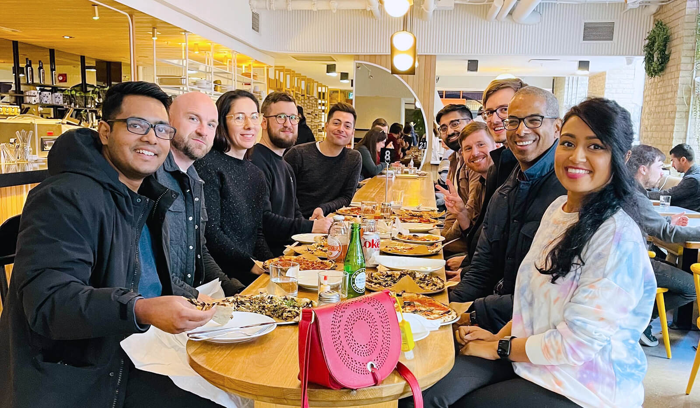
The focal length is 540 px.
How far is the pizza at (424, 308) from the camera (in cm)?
177.3
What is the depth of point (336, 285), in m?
1.845
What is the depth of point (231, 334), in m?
1.485
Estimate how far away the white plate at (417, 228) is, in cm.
327.5
